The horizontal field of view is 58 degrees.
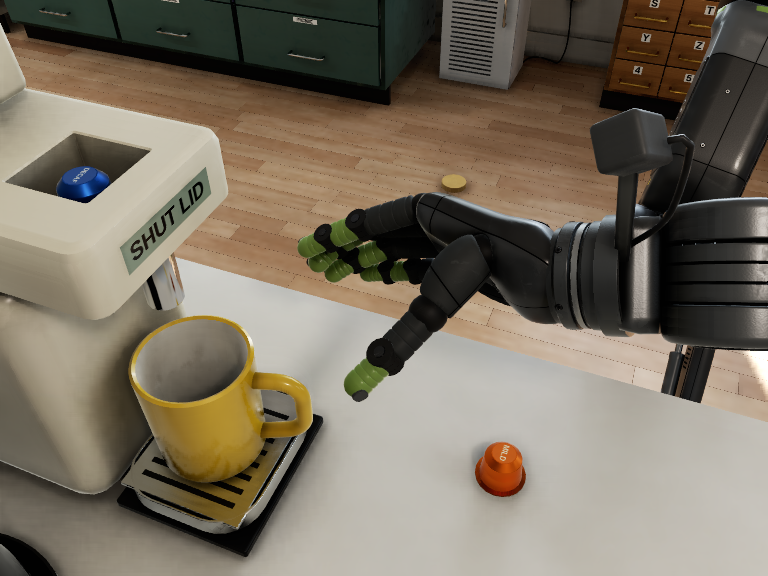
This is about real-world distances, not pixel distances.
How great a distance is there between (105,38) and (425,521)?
311.7 centimetres

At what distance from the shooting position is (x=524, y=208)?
228.0 cm

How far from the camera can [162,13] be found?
2832mm

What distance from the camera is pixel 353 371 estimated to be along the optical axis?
1.285 feet

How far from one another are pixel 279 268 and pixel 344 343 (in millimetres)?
1488

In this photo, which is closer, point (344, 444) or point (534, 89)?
point (344, 444)

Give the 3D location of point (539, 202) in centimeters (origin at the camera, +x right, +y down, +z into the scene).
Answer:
(51.2, -28.2, 230.4)

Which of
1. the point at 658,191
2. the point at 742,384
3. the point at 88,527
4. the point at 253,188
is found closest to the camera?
the point at 88,527

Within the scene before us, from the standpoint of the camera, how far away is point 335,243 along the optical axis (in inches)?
18.02

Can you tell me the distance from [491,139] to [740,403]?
1313 mm

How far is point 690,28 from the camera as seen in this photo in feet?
7.933

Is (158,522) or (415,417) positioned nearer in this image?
(158,522)

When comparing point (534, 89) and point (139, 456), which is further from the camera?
point (534, 89)

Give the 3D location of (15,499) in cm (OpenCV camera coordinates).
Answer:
(-26.3, 15.1, 50.0)

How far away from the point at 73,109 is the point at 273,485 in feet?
0.896

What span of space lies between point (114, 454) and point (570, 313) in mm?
318

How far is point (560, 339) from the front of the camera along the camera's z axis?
1.851 metres

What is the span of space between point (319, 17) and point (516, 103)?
0.839 meters

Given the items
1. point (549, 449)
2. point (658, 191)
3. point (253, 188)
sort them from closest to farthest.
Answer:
point (549, 449) → point (658, 191) → point (253, 188)

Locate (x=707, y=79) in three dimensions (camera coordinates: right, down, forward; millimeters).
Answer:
(278, -179, 602)

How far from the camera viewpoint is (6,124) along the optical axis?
39.5 centimetres

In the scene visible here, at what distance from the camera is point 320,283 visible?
201.9 centimetres

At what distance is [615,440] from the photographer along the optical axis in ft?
1.751
